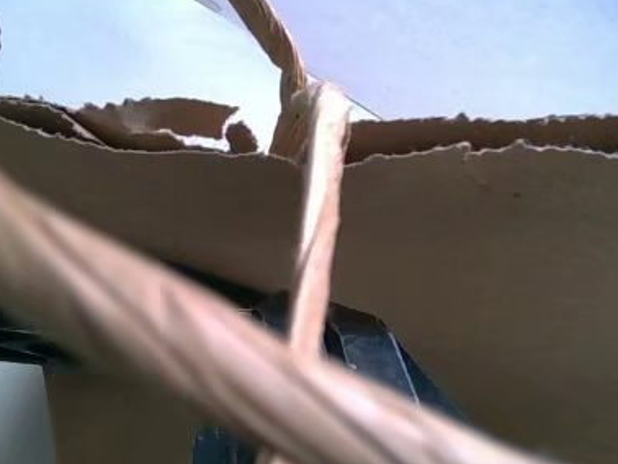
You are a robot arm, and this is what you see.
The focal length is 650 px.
the spot at (95,258) camera depth = 67 mm
the spot at (455,95) to the spot at (555,170) straight line = 183 mm
lens-to-spot at (555,170) distance = 83 mm
depth at the spot at (264,314) = 81 mm
depth at the spot at (61,275) = 65 mm
range the spot at (440,156) to the spot at (61,275) = 47 mm
measured depth of the spot at (440,156) = 82 mm
farther of the spot at (455,95) and the spot at (200,401) = the spot at (455,95)
